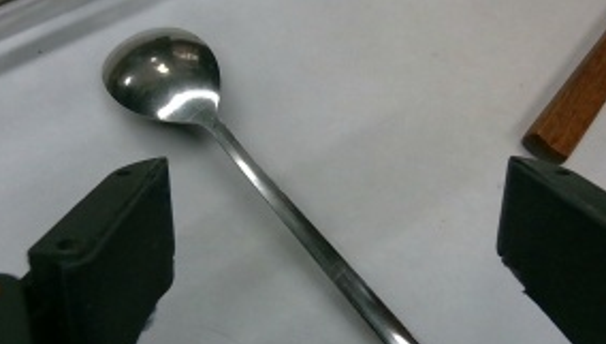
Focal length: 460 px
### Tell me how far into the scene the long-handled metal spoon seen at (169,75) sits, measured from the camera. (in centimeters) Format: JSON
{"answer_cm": 15.6}

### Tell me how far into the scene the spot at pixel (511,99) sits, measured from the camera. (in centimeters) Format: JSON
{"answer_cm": 17.8}

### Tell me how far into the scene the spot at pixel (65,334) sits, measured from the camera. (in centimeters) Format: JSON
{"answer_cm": 6.5}

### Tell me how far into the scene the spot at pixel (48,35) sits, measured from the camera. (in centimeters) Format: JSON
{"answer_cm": 16.7}

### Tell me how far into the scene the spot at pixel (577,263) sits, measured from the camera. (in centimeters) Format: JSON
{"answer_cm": 7.9}

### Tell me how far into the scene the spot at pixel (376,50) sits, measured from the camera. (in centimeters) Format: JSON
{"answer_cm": 17.9}

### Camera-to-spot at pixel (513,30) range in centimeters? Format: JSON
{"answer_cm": 18.9}

